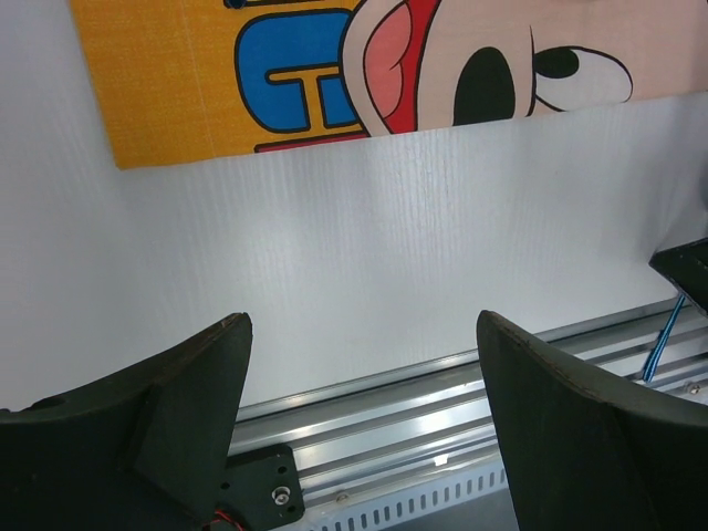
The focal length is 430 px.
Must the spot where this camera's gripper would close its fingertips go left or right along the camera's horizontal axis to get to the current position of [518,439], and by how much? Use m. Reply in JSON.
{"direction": "right", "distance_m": 0.039}

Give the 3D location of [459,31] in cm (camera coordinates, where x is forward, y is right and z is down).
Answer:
(24.1, 5.6, -13.2)

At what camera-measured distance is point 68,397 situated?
3.06 inches

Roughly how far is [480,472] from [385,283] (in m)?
0.211

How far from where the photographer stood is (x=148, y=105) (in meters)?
0.214

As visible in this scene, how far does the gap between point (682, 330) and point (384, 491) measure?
0.997 ft

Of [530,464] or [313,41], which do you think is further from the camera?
[313,41]

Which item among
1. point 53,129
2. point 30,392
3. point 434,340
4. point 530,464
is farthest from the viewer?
point 434,340

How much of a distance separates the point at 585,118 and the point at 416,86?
124 millimetres

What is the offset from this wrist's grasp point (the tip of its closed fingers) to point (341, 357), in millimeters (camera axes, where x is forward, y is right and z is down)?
(152, -14, 45)

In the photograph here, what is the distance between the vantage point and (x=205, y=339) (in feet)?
0.374

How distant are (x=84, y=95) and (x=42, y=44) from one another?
2.5 cm

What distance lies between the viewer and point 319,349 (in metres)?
0.293

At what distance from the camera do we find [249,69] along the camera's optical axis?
22.0 centimetres

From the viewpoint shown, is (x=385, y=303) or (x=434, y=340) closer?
(x=385, y=303)

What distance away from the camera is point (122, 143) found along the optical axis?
0.216m

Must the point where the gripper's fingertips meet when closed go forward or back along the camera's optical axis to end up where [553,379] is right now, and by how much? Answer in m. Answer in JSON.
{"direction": "back", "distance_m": 0.062}

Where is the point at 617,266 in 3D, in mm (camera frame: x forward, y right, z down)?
(340, 205, 0)

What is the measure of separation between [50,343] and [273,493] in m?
0.185

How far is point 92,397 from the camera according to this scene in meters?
0.076

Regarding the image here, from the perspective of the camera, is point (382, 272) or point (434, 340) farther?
point (434, 340)

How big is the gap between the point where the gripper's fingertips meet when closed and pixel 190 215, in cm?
13.9

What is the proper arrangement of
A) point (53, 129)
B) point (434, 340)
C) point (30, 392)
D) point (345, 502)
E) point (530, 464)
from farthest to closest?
point (345, 502)
point (434, 340)
point (30, 392)
point (53, 129)
point (530, 464)

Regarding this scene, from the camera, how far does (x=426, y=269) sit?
29.4 centimetres

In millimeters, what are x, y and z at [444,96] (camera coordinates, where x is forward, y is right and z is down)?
(252, 49, -99)

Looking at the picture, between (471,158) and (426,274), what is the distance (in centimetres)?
8.1

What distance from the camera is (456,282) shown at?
0.304 metres
